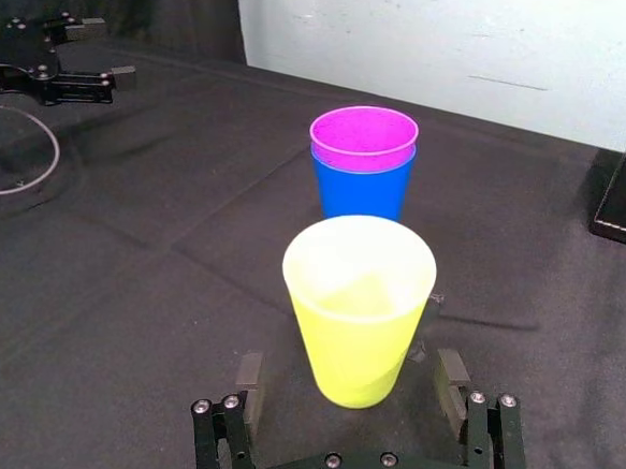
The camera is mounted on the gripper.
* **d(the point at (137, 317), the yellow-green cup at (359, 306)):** 0.140 meters
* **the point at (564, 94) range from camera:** 0.626 meters
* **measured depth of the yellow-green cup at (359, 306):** 0.225 meters
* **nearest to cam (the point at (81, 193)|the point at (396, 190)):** the point at (396, 190)
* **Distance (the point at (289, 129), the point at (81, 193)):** 0.214 meters
